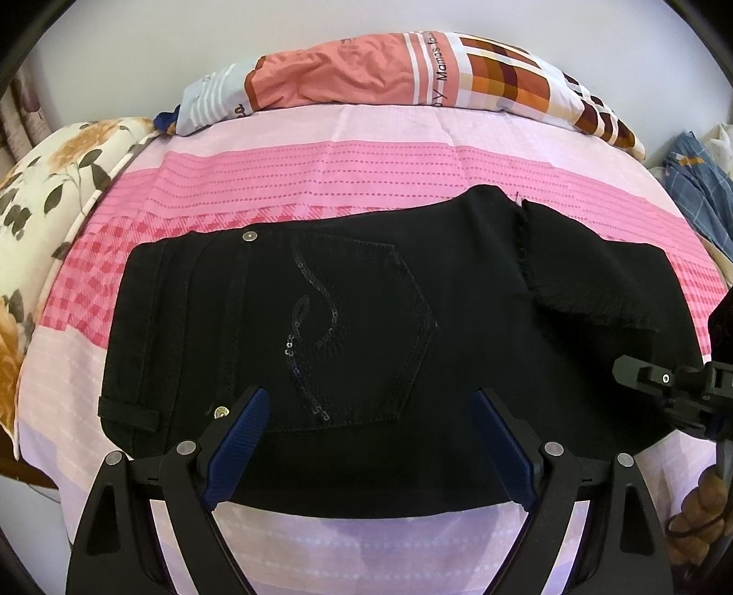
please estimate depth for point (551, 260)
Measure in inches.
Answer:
Point (551, 260) sits about 7.2 in away.
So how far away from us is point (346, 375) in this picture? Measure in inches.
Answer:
That's 5.8 in.
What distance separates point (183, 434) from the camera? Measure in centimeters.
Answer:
Looks like 11.9 cm.
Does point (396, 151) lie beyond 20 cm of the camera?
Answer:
Yes
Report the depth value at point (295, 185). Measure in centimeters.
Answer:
Approximately 26.9 cm.
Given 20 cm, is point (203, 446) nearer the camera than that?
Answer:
Yes
